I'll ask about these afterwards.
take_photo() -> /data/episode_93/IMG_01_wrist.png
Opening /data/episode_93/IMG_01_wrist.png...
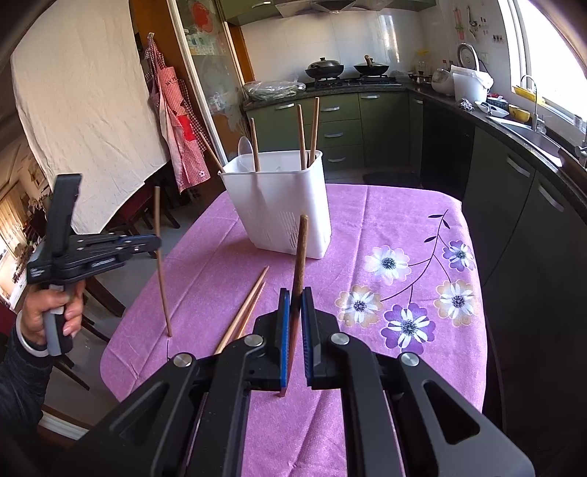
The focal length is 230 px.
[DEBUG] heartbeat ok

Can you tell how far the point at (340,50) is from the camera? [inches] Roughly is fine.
Approximately 58 inches.
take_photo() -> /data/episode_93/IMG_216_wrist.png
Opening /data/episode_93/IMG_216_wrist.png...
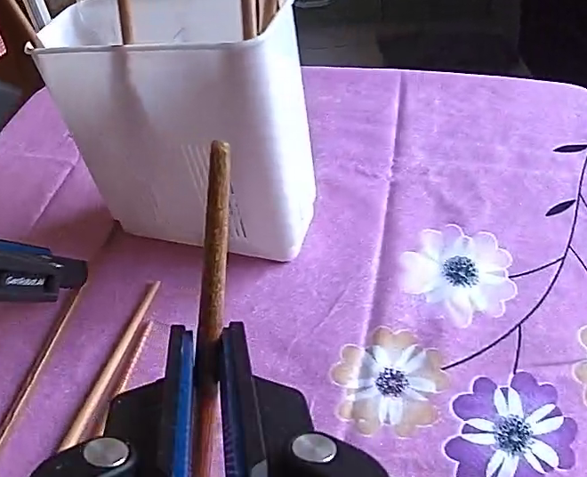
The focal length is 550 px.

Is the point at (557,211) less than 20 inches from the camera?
yes
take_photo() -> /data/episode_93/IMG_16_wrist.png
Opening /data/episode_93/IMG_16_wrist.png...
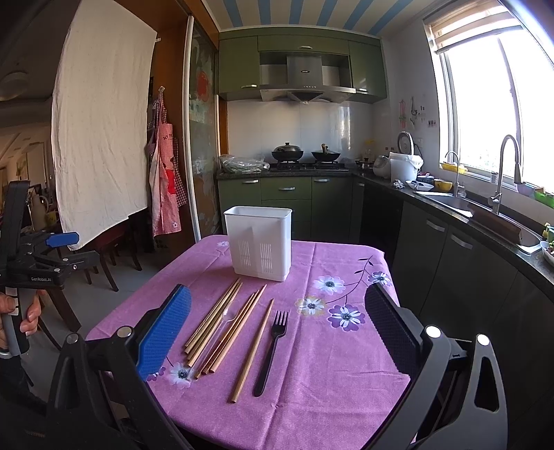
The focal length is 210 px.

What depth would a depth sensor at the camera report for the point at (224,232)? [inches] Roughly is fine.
Roughly 84 inches from the viewpoint.
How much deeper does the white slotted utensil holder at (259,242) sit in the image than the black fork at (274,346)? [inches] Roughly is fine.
by 6 inches
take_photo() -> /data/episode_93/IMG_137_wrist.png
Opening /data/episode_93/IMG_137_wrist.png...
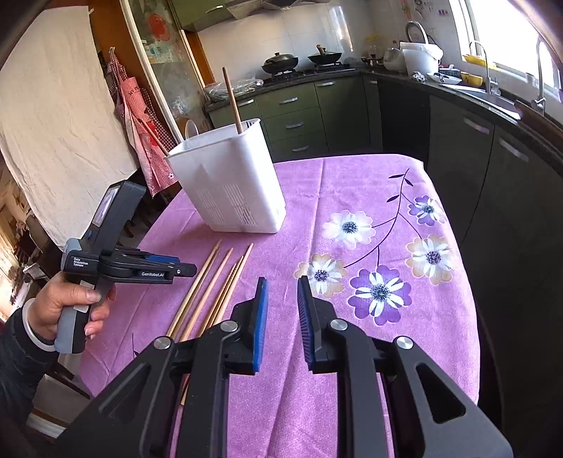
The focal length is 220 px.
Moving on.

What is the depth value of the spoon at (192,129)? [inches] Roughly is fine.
Around 12 inches.
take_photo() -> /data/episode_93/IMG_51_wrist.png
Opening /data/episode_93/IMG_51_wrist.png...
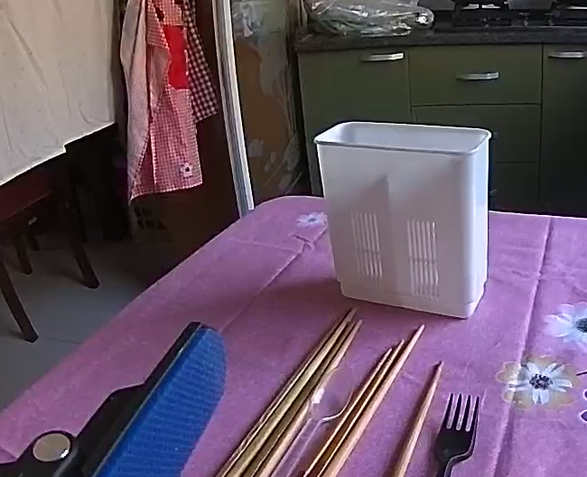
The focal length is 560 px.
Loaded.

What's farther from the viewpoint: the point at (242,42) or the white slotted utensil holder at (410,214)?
I'd go with the point at (242,42).
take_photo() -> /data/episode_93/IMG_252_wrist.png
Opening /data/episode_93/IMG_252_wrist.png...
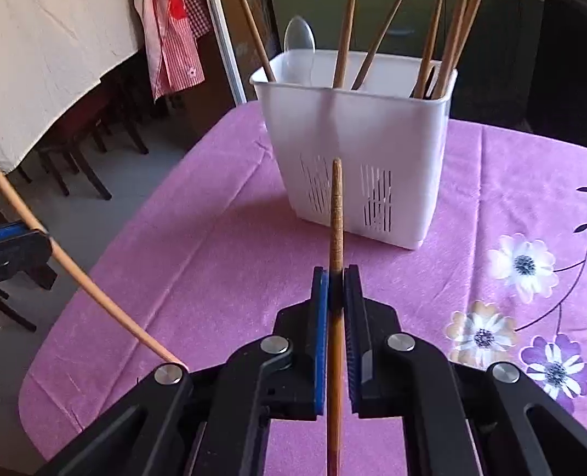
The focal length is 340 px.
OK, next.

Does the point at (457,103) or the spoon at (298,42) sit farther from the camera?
The point at (457,103) is the more distant one.
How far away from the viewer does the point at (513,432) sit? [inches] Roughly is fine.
Close to 2 inches.
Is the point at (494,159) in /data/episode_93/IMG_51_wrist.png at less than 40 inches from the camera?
no
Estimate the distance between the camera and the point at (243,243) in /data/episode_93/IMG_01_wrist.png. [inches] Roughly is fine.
Roughly 17 inches from the viewpoint.
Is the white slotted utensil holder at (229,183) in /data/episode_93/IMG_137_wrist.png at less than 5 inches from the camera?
no
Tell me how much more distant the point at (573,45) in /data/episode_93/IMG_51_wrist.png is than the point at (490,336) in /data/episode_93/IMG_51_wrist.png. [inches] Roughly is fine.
It's 47 inches farther away.
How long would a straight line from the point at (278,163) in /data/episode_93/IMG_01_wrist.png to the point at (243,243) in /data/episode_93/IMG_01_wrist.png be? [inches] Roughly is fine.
Around 7 inches.
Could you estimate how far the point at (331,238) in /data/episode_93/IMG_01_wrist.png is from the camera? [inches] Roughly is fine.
Somewhere near 15 inches.
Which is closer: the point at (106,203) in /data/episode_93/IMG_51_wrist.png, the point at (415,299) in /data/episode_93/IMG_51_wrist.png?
It's the point at (415,299) in /data/episode_93/IMG_51_wrist.png.
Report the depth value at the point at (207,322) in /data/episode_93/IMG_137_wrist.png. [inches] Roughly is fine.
Looks like 10 inches.
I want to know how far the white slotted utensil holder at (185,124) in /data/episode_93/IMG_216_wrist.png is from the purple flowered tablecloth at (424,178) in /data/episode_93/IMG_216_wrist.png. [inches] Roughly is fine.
Roughly 7 inches.
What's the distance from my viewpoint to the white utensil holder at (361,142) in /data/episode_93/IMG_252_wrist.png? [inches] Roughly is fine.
I'd say 9 inches.
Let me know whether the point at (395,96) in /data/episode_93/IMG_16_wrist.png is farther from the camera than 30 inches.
yes
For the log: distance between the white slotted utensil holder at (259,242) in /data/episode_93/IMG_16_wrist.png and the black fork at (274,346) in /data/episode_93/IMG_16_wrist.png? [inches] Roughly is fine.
It comes to 9 inches.
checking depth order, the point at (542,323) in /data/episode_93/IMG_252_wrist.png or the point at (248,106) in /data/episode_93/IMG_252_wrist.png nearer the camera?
The point at (542,323) in /data/episode_93/IMG_252_wrist.png is closest.
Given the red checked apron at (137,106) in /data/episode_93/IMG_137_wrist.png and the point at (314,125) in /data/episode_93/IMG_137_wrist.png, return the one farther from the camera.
The point at (314,125) in /data/episode_93/IMG_137_wrist.png, I'd say.
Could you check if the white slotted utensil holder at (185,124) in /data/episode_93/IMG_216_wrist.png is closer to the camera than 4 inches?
no
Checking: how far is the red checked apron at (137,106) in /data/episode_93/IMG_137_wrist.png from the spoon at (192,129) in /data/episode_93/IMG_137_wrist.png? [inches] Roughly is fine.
I get 43 inches.
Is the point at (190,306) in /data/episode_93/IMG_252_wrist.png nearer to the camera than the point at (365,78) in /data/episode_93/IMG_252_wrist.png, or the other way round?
The point at (365,78) in /data/episode_93/IMG_252_wrist.png, I think.
